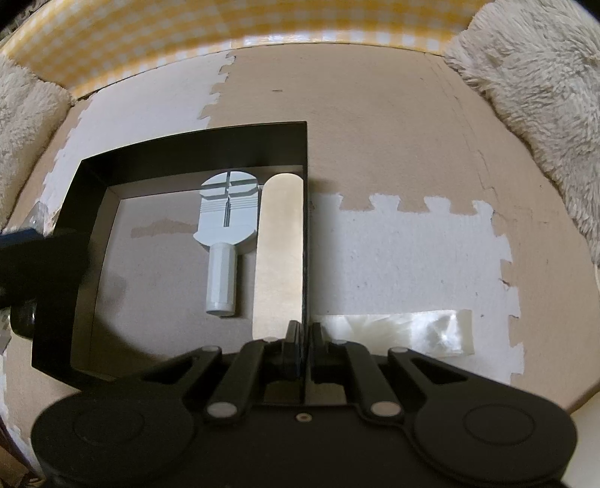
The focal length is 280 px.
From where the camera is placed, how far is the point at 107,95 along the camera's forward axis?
33.6 centimetres

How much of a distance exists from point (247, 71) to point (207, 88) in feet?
0.187

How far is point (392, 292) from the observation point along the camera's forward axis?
195mm

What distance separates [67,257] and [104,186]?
0.081 meters

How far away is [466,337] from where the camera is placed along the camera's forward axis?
0.558 feet

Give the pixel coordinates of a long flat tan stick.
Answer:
(279, 255)

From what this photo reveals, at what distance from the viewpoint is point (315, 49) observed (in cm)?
31.5

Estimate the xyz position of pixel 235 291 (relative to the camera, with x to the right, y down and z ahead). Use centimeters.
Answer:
(-4.7, 2.1, 18.1)

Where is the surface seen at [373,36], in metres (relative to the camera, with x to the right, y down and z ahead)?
(0.100, -0.331, 0.308)

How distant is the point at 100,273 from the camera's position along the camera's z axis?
209mm

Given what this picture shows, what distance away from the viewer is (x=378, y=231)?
0.694 ft

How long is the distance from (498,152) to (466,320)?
0.645 feet

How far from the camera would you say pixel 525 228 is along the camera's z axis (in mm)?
204

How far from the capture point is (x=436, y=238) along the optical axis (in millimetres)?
207

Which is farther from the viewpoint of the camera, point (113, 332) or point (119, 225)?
point (119, 225)

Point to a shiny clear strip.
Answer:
[398,332]

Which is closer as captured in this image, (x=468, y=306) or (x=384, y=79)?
(x=468, y=306)

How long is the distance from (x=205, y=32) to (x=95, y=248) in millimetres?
353

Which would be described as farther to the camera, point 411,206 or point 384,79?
point 384,79

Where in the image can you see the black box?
(56, 285)
